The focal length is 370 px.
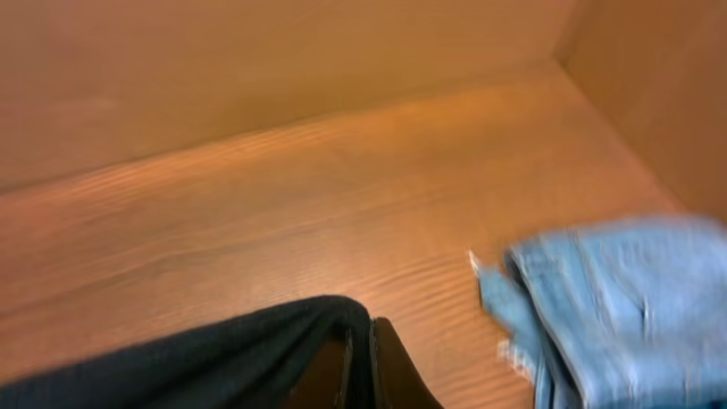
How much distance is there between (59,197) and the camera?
459mm

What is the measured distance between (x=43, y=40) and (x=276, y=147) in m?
0.26

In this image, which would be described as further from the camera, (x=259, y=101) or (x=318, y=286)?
(x=259, y=101)

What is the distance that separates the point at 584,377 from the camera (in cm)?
30.7

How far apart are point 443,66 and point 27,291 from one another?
59.5 cm

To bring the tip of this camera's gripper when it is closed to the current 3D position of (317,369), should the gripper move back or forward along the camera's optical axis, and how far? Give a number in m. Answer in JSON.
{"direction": "back", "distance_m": 0.030}

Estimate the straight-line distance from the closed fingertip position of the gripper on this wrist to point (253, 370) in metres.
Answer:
0.31

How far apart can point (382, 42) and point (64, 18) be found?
0.34 m

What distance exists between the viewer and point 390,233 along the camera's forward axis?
45.2cm

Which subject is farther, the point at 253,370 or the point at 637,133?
the point at 637,133

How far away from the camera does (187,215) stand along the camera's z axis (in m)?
0.45

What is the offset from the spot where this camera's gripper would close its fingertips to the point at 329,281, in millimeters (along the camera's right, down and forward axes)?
(-34, 54, 325)

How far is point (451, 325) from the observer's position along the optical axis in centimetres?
40.1

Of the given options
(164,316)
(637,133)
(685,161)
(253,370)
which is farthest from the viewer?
(637,133)

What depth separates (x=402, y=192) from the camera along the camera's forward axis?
481 millimetres

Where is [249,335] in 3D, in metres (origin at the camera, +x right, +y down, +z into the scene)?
(-0.117, 0.140, 0.388)

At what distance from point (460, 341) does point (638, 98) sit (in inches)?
16.45

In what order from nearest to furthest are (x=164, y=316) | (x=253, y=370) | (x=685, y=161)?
1. (x=253, y=370)
2. (x=164, y=316)
3. (x=685, y=161)

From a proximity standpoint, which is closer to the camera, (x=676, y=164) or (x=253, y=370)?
(x=253, y=370)

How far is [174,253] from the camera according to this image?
0.43 metres

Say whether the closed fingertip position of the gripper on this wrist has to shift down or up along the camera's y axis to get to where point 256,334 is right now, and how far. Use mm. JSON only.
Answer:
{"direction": "down", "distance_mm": 105}

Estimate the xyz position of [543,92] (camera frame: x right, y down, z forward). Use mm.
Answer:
(291, -175, 582)

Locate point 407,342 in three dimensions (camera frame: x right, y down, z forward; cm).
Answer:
(5.0, 14.8, 39.1)

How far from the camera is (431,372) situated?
378mm

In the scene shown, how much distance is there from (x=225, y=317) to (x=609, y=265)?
41.2cm

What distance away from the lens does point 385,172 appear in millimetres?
496

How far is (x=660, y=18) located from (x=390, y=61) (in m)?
0.34
